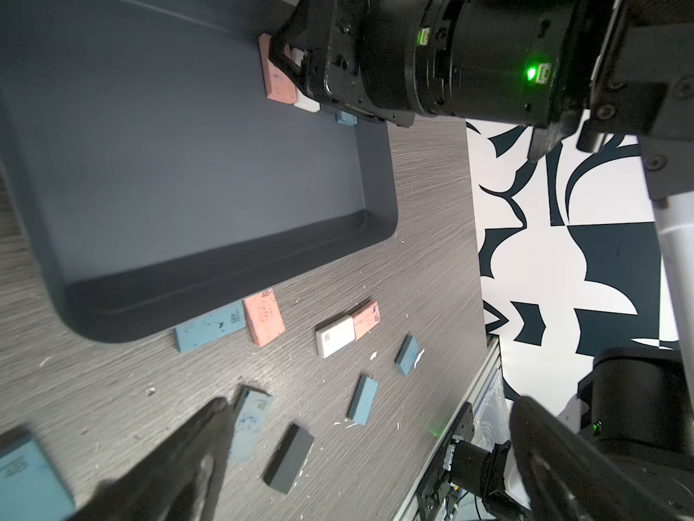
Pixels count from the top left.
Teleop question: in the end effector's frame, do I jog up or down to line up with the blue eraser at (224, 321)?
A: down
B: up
A
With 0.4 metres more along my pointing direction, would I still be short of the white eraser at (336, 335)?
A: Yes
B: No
B
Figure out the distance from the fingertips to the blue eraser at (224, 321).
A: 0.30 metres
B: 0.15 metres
B
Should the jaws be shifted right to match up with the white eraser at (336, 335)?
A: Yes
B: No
B
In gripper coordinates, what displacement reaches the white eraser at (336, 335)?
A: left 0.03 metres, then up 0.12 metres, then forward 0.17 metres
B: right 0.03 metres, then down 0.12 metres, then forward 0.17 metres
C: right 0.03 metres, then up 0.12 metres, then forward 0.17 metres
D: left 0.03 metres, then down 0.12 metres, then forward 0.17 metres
D
